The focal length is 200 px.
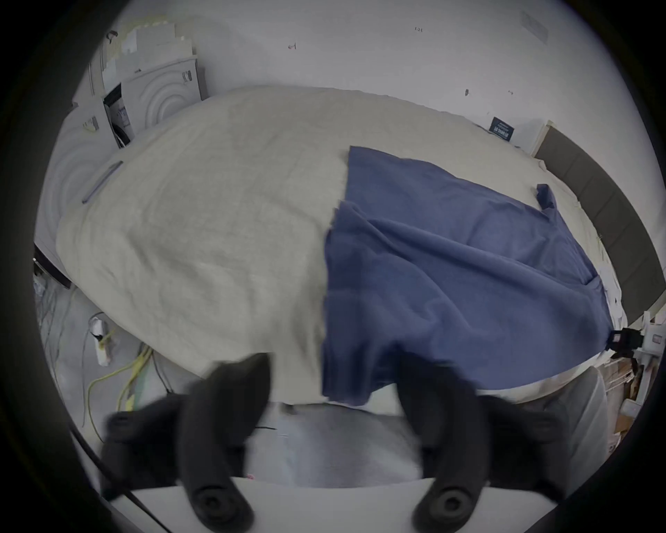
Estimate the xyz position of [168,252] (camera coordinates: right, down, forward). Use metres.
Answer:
(-0.169, -0.015, 0.155)

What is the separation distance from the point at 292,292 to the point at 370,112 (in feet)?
1.721

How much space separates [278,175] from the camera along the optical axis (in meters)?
0.219

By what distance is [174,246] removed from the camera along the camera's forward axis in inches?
6.25

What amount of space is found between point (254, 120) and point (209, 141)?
117 mm

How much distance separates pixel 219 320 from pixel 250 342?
31 mm

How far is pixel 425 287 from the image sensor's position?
0.166 metres

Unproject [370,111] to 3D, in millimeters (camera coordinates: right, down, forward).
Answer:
(102, -427, 421)

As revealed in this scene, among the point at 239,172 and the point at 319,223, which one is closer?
the point at 319,223

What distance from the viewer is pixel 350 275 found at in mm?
157

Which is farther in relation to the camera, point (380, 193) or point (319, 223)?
point (380, 193)

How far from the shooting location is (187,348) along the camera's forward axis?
0.386 ft

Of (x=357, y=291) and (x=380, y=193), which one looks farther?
(x=380, y=193)

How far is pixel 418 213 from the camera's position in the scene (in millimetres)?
204

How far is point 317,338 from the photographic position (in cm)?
13.2

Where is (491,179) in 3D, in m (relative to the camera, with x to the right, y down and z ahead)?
(0.333, -0.186, 0.298)

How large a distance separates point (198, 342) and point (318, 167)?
0.234 meters

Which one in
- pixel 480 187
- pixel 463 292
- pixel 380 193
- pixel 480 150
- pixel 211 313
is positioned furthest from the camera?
pixel 480 150

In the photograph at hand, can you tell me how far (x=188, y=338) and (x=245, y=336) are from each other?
52 mm

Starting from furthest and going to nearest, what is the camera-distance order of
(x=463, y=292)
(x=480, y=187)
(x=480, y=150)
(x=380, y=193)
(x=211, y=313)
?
(x=480, y=150)
(x=480, y=187)
(x=380, y=193)
(x=463, y=292)
(x=211, y=313)

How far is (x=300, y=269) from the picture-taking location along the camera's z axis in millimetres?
156

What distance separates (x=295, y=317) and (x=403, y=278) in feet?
0.316

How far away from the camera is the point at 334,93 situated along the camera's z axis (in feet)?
1.869
